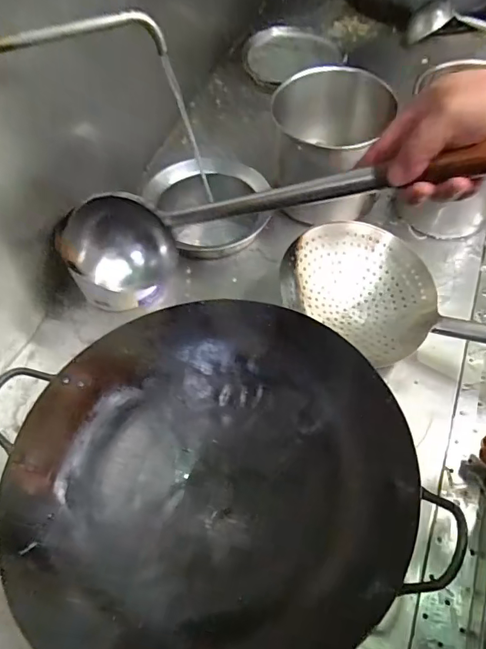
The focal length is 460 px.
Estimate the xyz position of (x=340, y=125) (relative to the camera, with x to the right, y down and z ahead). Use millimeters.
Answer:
(204, -403, 1006)

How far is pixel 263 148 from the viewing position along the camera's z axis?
1.130 metres

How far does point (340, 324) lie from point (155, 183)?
492mm

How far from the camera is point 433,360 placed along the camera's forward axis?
0.758 metres

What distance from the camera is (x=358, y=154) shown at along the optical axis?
2.639 ft

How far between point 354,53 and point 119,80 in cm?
73.6

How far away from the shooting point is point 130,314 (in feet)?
2.764

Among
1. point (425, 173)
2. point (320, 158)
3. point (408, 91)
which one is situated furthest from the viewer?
point (408, 91)

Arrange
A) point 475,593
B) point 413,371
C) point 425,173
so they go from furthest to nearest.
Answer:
point 413,371 → point 475,593 → point 425,173

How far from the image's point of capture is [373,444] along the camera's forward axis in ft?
1.642

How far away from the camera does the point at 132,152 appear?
111.0 cm

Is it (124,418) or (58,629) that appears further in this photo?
(124,418)

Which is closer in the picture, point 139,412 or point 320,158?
point 139,412

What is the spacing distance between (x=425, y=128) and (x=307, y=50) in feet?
3.500

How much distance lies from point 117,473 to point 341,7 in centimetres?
152.9

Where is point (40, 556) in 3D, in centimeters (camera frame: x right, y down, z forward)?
(-22.0, 25.2, 47.3)

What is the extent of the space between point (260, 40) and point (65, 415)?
3.844ft

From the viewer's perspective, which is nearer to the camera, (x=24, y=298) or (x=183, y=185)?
(x=24, y=298)

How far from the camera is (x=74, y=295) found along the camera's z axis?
2.740 feet

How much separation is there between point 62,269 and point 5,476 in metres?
0.395

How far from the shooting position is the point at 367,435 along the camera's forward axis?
20.03 inches

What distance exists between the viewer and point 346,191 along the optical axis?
438 mm

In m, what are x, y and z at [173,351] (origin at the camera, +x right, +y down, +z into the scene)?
(-0.092, 0.040, 0.617)
